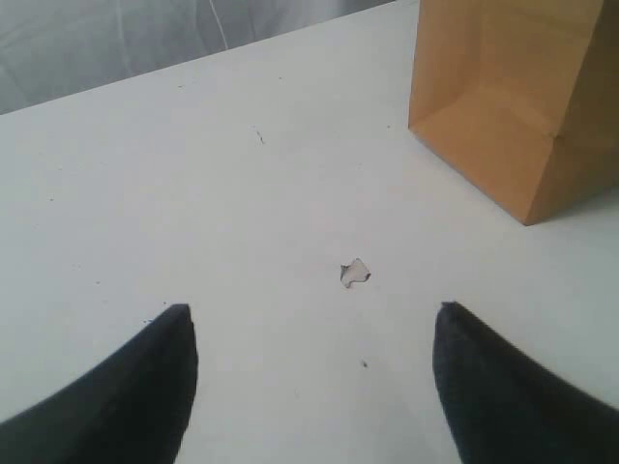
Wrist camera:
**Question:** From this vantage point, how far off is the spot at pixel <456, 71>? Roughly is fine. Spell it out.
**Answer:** thirty-three centimetres

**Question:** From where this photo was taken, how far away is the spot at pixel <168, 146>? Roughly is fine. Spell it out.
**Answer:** fifty centimetres

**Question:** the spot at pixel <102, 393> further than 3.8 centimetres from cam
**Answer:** yes

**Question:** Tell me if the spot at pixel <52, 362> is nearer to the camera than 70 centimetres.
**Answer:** yes

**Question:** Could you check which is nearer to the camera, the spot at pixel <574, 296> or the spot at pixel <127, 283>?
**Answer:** the spot at pixel <574, 296>

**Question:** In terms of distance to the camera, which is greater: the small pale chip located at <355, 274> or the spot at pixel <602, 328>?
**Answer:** the small pale chip located at <355, 274>

